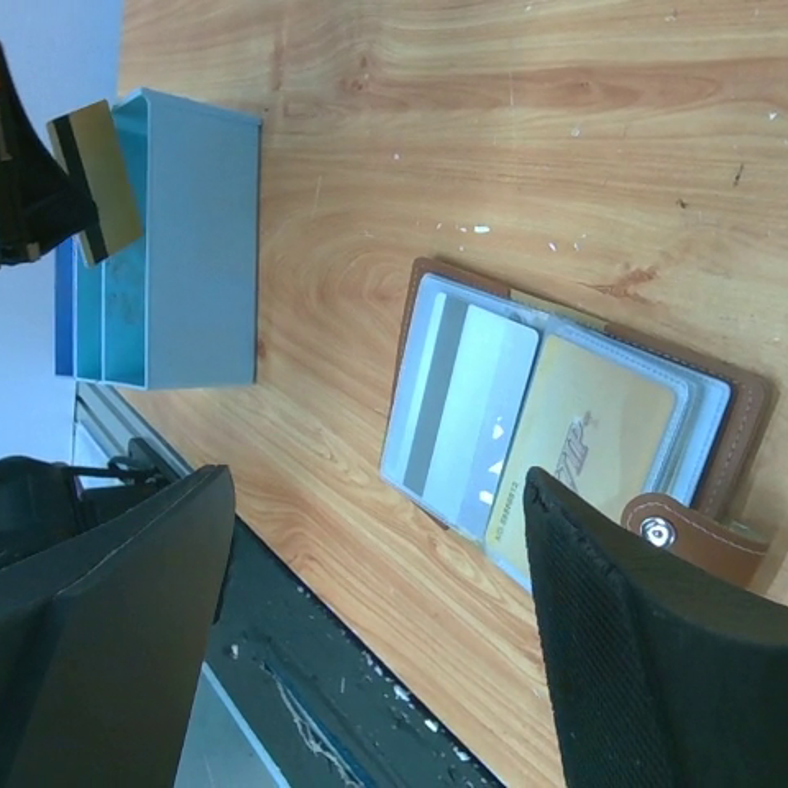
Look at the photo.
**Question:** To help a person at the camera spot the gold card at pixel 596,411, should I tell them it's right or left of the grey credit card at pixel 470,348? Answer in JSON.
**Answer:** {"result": "right"}

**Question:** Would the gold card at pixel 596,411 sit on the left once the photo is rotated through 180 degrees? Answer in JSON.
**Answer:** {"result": "yes"}

